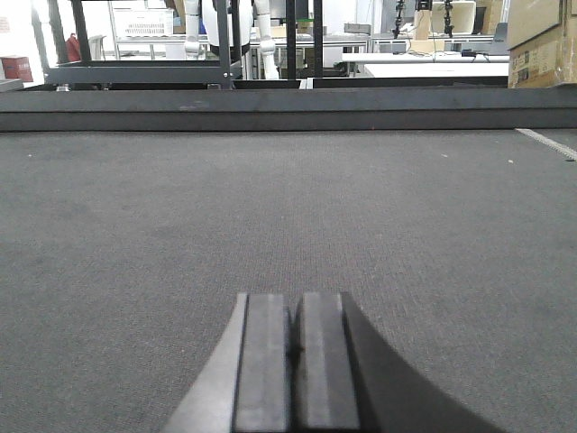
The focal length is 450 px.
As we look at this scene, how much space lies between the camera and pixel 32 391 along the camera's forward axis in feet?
0.93

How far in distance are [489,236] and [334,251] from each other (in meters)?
0.17

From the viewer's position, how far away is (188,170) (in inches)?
27.39

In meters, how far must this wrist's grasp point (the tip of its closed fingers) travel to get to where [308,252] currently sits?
0.33

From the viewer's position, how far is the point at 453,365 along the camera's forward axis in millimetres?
297

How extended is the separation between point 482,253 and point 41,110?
864mm

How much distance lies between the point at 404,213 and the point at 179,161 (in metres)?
0.39

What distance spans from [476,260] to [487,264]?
1.1 cm

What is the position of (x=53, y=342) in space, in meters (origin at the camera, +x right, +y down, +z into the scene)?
(-0.170, 0.102, 0.326)

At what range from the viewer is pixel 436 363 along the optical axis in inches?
11.79

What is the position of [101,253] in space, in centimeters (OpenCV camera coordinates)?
(-18.8, 5.3, 45.2)

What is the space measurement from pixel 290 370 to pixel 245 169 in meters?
0.61

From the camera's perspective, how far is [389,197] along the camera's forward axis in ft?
1.89

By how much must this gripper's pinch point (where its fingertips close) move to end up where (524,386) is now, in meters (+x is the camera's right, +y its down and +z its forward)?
(0.146, 0.085, 0.159)

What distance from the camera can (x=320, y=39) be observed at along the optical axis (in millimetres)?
1800

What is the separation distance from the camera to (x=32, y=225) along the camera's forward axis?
51.8 cm

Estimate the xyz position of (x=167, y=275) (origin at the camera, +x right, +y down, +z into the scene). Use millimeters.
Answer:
(-111, 68, 409)

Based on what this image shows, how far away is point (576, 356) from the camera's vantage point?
0.30 m

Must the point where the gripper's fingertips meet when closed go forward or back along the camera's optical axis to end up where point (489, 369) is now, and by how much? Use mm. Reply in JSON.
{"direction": "forward", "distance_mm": 173}

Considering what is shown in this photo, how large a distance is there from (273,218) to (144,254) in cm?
15.1

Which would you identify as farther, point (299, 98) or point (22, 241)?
point (299, 98)

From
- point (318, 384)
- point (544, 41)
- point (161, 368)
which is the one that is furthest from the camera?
point (544, 41)

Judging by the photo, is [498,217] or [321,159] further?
[321,159]

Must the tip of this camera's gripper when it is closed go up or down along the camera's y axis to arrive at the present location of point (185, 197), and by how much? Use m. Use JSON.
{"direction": "up", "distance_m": 0.036}

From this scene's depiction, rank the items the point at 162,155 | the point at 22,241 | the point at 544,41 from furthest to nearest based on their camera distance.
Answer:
1. the point at 544,41
2. the point at 162,155
3. the point at 22,241

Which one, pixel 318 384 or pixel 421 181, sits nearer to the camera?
pixel 318 384

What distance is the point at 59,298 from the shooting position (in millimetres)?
379
